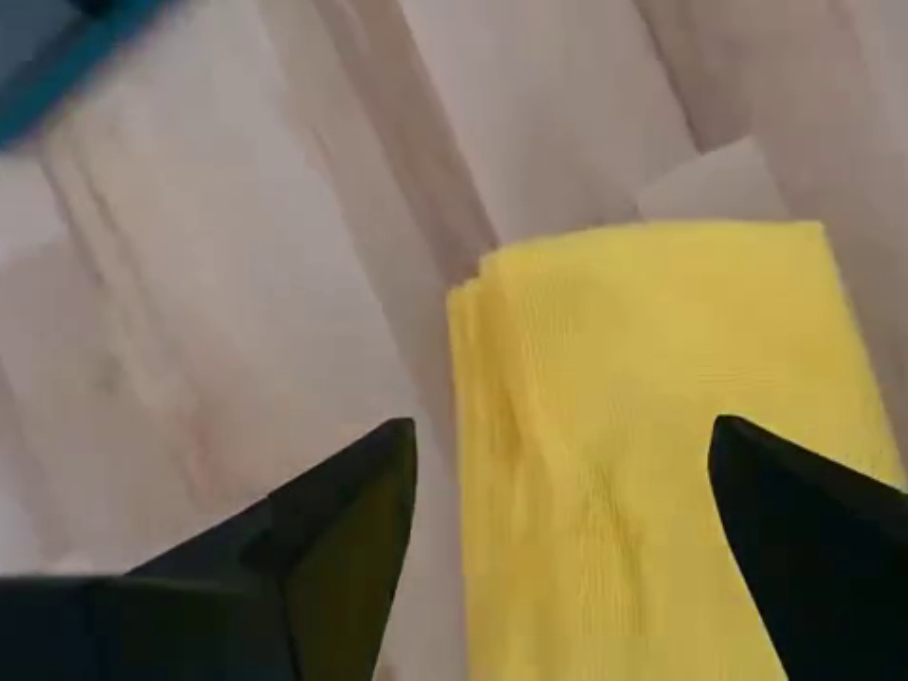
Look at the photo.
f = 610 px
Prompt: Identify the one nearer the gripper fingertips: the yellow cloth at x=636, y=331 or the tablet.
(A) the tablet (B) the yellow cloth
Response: B

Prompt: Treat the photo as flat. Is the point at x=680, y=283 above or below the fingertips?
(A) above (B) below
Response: A

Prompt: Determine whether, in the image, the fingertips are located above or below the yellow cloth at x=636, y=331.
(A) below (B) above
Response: A

